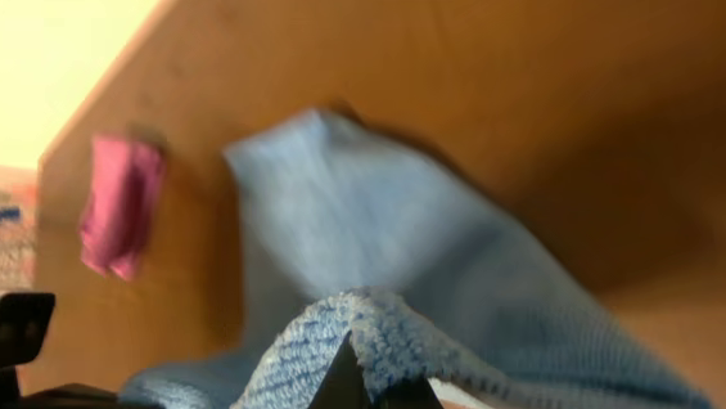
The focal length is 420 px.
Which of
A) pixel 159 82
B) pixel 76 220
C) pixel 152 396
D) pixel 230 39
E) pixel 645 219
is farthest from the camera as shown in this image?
pixel 76 220

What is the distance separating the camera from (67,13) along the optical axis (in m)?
0.54

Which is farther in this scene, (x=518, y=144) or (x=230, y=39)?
(x=230, y=39)

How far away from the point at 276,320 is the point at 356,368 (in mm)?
247

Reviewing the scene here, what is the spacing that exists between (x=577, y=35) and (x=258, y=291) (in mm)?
269

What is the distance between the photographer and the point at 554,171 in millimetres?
190

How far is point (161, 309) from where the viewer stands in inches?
17.08

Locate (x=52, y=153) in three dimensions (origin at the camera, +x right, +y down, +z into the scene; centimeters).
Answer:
(-59.5, -9.7, 80.0)

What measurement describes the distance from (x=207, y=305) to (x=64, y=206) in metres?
0.50

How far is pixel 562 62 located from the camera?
19.3 centimetres

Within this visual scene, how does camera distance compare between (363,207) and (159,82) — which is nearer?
(363,207)

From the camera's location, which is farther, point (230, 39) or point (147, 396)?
point (230, 39)

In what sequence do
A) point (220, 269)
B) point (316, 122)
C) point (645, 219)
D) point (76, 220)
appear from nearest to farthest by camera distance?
point (645, 219) < point (316, 122) < point (220, 269) < point (76, 220)

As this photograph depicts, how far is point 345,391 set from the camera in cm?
6.7

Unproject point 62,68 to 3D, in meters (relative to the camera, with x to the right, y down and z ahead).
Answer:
(-0.453, -0.204, 0.629)

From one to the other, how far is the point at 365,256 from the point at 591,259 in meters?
0.12

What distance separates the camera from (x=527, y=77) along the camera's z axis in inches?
7.99

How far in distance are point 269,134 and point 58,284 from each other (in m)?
0.58

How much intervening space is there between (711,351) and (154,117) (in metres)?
0.53

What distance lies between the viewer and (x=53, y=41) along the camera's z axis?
0.58m

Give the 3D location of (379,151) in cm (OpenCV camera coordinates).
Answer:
(1.1, -3.3, 26.0)

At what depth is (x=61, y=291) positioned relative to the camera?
0.67 metres

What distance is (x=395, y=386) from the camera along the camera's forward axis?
0.07 metres
